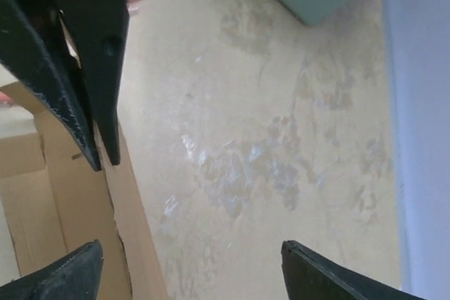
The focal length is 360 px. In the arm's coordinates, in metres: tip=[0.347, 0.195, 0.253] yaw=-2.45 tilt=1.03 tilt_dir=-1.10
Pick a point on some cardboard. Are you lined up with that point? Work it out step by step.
Cardboard: at (71, 205)
Where the gripper would land if it went straight down: (108, 264)
Offset right in the picture ≈ -0.041 m
Offset up in the picture ≈ 0.059 m
Picture right, in the arm's axes = (cos(yaw), sin(yaw)) = (cos(-2.45), sin(-2.45)) = (-0.770, -0.638)
Picture up, in the arm's axes = (-sin(yaw), cos(yaw)) = (0.638, -0.770)
Move = offset right * picture right + offset up * picture up = -0.041 * (-0.770, -0.638) + 0.059 * (0.638, -0.770) = (0.069, -0.019) m
New position = tip + move = (0.347, 0.195) + (0.069, -0.019) = (0.416, 0.176) m
Distance to move = sqrt(0.069^2 + (-0.019)^2) = 0.072 m
Lined up (within 0.02 m)? 0.072 >= 0.02, so no
